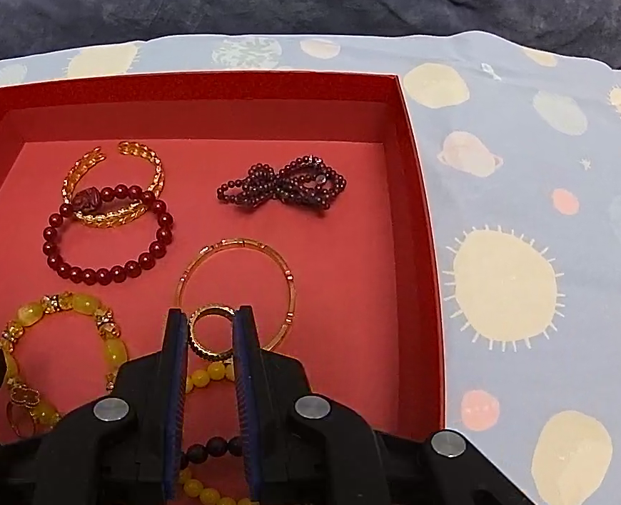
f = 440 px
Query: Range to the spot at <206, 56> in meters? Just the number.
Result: 0.298
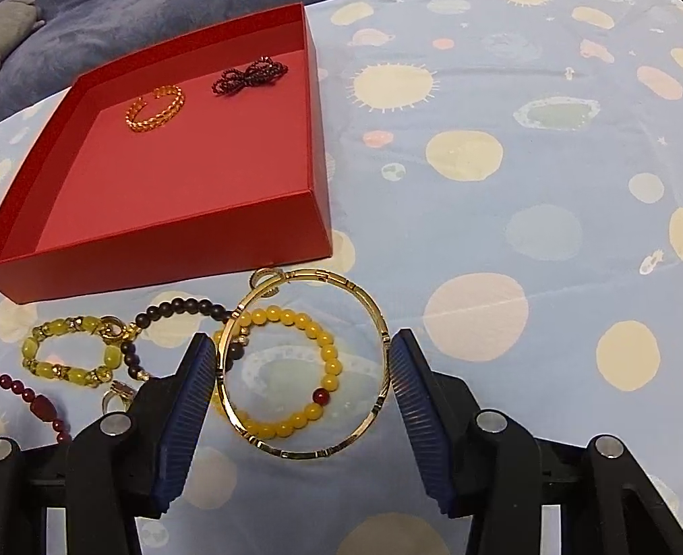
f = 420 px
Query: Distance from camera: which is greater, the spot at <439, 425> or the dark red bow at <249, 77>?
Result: dark red bow at <249, 77>
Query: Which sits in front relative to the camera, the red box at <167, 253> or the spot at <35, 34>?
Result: red box at <167, 253>
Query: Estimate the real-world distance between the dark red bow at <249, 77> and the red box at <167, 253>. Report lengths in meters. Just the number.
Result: 0.193
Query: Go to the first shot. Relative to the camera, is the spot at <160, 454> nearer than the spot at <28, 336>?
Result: Yes.
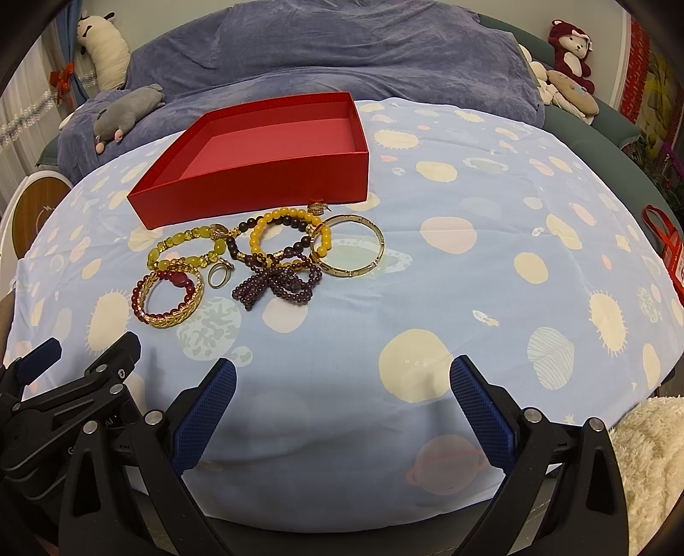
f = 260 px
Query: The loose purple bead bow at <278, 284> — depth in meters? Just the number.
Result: 0.175
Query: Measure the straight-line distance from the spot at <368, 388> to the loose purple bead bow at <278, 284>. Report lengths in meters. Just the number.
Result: 0.089
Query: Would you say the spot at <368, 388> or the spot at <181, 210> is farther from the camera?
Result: spot at <181, 210>
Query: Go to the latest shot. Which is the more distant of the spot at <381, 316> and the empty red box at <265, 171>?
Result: empty red box at <265, 171>
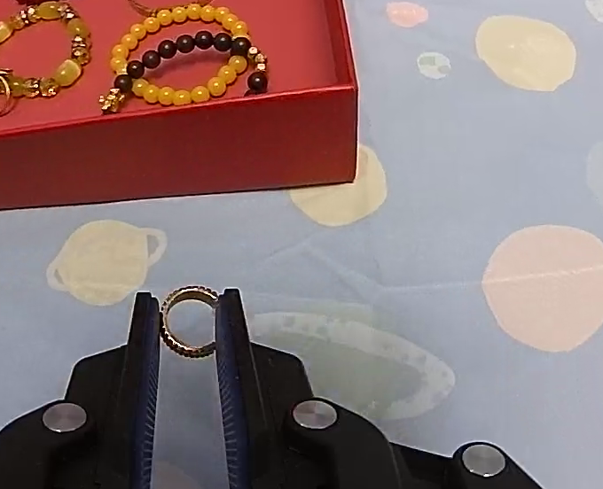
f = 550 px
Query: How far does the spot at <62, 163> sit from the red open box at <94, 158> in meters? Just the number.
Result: 0.012
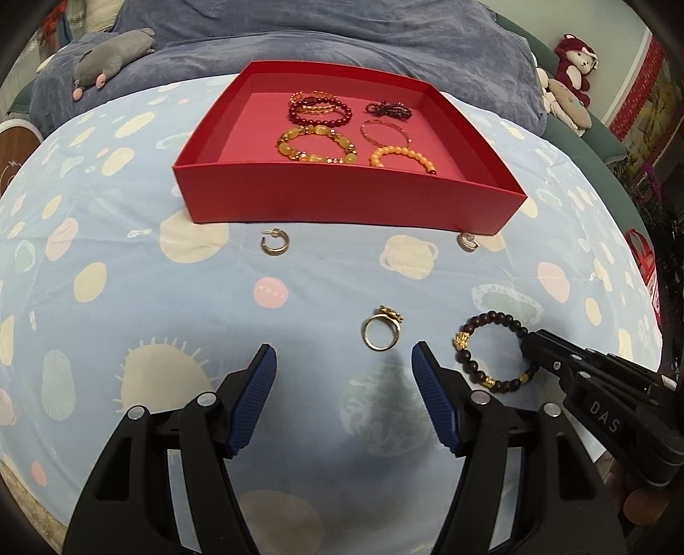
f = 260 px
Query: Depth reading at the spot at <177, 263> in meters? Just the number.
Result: 0.141
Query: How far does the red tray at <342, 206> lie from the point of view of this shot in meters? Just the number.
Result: 0.159
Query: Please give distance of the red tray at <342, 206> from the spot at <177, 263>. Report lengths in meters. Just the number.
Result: 0.110
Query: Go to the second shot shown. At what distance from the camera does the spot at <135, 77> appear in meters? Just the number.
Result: 0.340
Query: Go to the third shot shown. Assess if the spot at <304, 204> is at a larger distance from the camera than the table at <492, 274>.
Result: Yes.
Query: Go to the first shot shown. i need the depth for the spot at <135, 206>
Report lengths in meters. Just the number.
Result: 0.213
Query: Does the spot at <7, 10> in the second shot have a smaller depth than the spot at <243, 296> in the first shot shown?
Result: No.
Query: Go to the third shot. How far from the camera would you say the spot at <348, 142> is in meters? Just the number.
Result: 0.305
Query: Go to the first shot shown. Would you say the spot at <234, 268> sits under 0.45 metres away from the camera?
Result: Yes.
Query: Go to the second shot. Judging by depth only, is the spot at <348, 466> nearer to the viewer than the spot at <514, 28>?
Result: Yes.
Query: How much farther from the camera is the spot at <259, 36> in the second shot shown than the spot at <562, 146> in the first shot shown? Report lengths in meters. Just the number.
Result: 0.068
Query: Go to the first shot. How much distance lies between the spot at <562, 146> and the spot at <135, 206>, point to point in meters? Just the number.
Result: 0.270
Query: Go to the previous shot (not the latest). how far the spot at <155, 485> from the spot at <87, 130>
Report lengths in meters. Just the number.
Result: 0.113
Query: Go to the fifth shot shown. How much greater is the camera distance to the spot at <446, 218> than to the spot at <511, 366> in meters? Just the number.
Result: 0.034
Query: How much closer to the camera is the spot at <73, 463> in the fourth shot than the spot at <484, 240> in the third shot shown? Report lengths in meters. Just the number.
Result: 0.128
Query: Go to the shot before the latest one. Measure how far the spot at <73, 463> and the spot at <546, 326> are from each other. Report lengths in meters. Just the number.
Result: 0.148
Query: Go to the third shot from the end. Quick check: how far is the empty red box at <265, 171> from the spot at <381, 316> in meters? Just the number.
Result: 0.147
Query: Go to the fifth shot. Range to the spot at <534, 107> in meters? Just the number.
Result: 0.803
